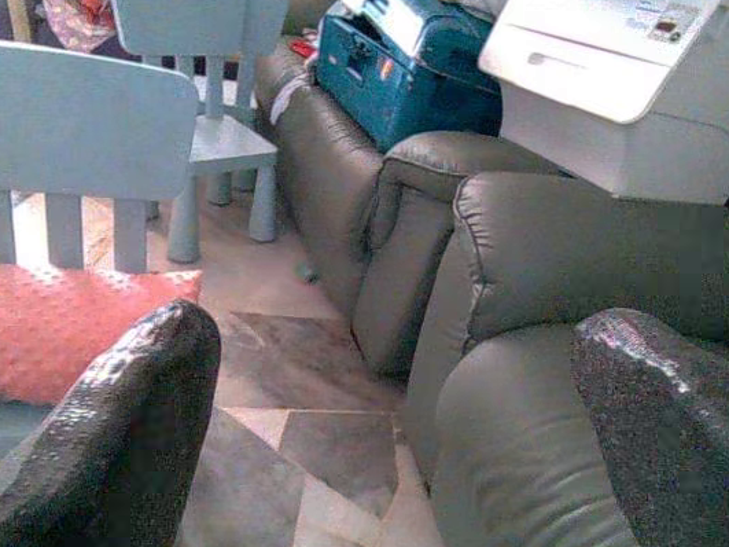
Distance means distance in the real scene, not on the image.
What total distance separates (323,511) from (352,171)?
68.0 cm

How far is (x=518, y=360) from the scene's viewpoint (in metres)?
0.740

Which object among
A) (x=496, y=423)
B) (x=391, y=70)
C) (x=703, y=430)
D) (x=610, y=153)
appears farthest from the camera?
(x=391, y=70)

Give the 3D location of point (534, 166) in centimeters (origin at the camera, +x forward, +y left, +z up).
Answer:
(97.4, -29.2, 18.3)

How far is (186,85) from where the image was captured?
0.800 metres

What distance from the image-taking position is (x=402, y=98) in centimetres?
110.1

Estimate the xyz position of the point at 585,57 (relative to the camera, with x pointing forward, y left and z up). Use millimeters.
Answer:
(870, -337, 330)

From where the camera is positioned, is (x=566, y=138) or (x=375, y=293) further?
(x=375, y=293)

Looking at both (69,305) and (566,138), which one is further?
(566,138)

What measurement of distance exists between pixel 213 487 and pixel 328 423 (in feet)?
0.897

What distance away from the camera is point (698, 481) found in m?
0.070

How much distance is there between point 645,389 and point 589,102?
34.20 inches

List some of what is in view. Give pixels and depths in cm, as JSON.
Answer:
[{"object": "pillow", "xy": [29, 331], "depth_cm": 68.7}]

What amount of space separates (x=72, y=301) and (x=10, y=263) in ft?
0.564

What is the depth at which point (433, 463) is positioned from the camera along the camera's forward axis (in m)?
0.984

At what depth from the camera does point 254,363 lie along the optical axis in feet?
4.156

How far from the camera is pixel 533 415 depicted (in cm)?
68.3

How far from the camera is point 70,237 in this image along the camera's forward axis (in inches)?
33.04
